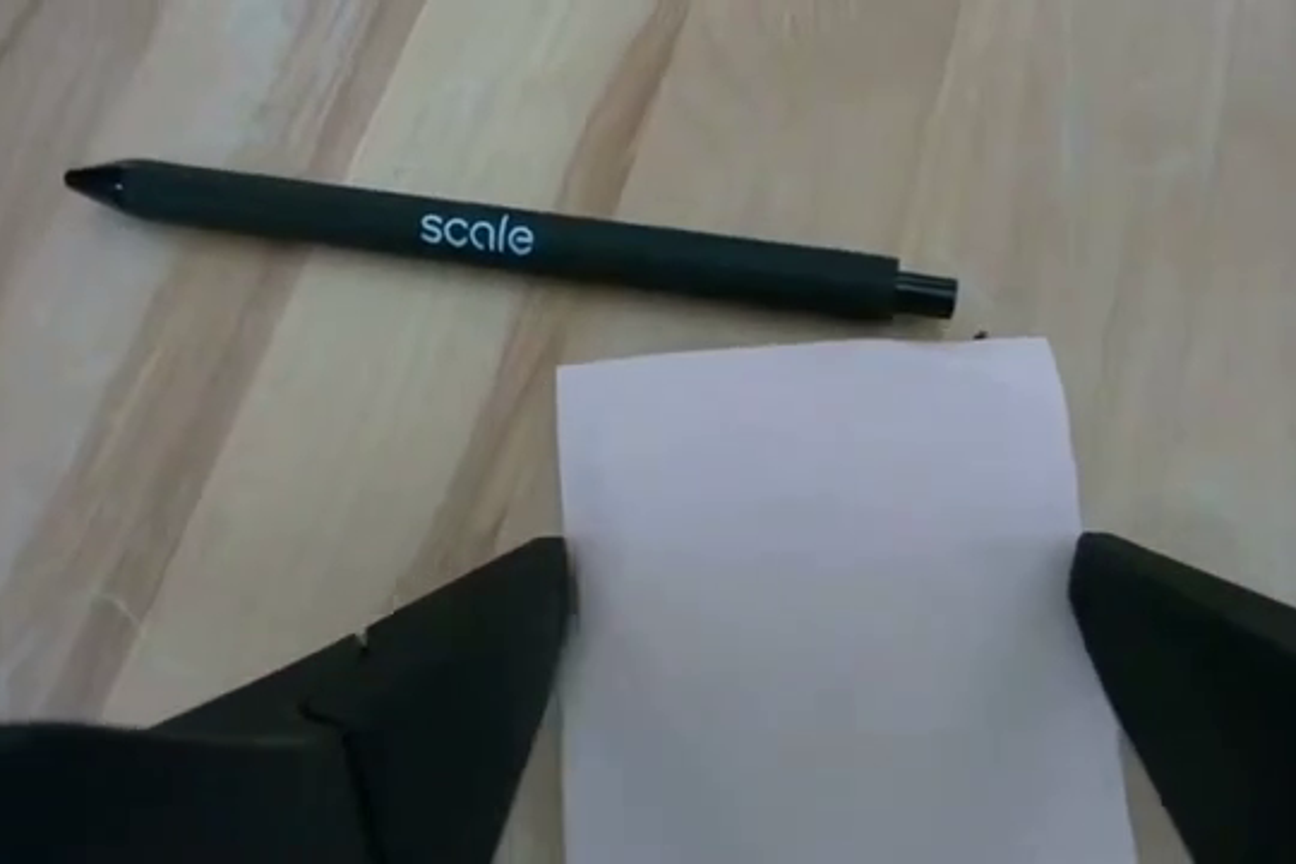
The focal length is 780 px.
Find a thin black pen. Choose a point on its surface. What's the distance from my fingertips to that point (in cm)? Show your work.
Where the fingertips would meet: at (818, 569), depth ≈ 10.9 cm
Thin black pen: at (502, 238), depth ≈ 11.0 cm
Ahead = object depth - fingertip depth = 11.0 - 10.9 = 0.1 cm
Right of the fingertips ≈ -4.5 cm
Down from the fingertips ≈ -4.7 cm
Distance = √(ahead² + right² + down²) = √(0.1² + (-4.5)² + (-4.7)²) = 6.5 cm
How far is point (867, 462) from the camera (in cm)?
10.2
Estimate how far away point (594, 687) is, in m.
0.098
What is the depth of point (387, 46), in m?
0.121
